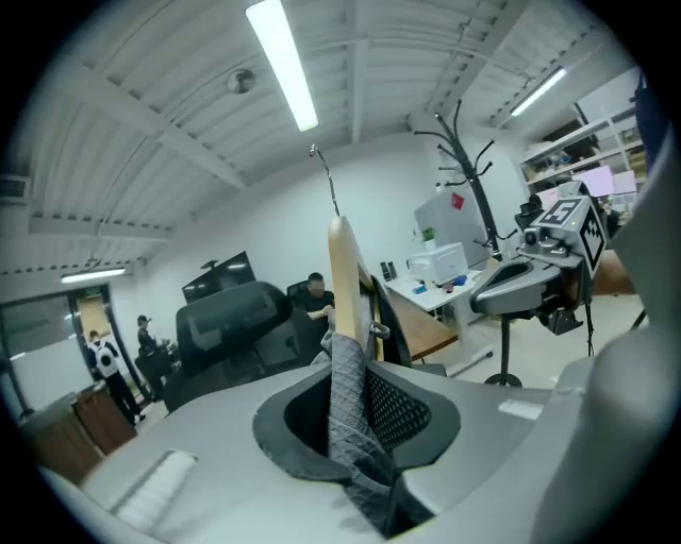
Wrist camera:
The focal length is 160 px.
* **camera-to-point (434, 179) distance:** 1.8 metres.
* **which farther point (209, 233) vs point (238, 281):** Point (209, 233).
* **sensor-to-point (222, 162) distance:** 1.4 metres.
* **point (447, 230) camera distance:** 1.4 metres.
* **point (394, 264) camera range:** 1.9 metres.
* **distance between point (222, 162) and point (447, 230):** 2.5 metres.
